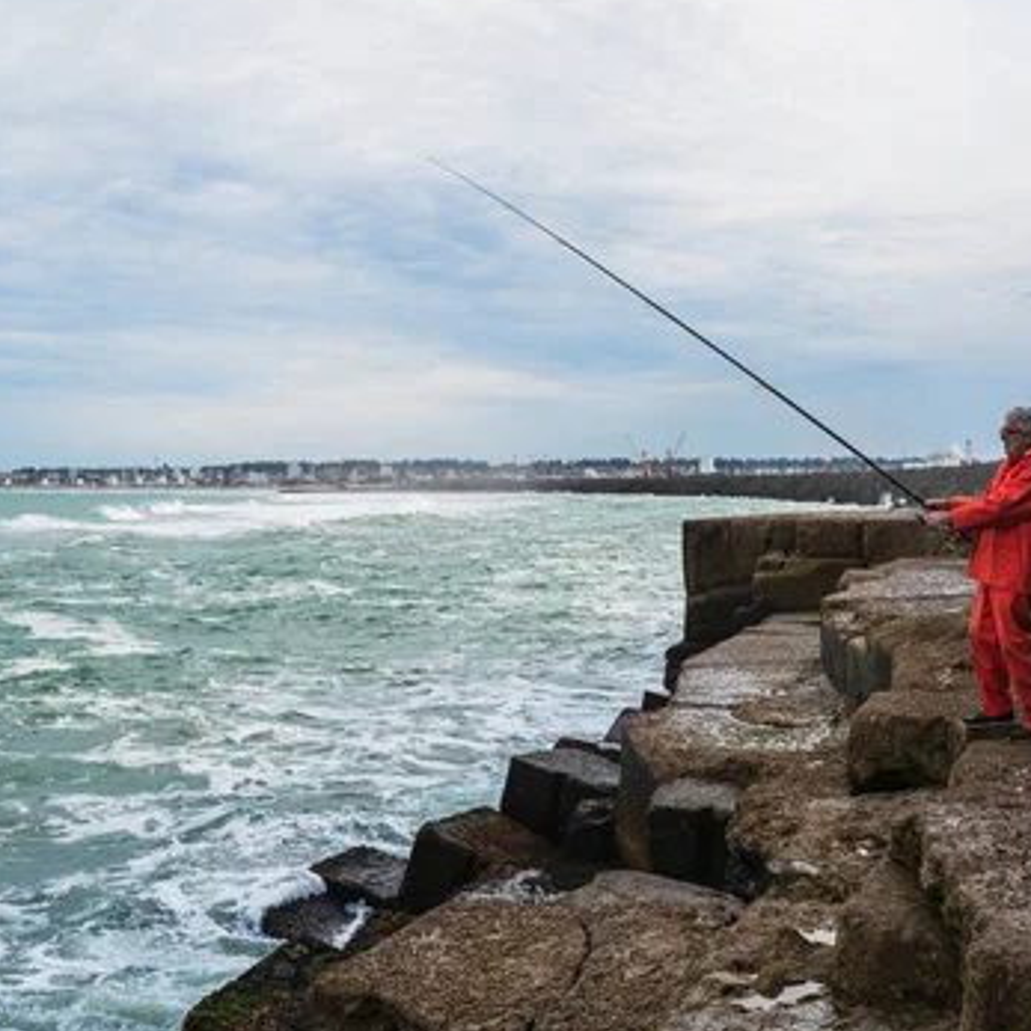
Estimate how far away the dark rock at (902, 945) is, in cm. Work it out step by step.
Opposite edges: (891, 860), (891, 1009)
True size ≈ 33.1 cm
Size in pixels = 1009 − 860 = 149 px
Focal length ≈ 1160 px
Depth = focal length × true size / size in pixels = 1160 × 33.1 / 149 = 257.7 cm
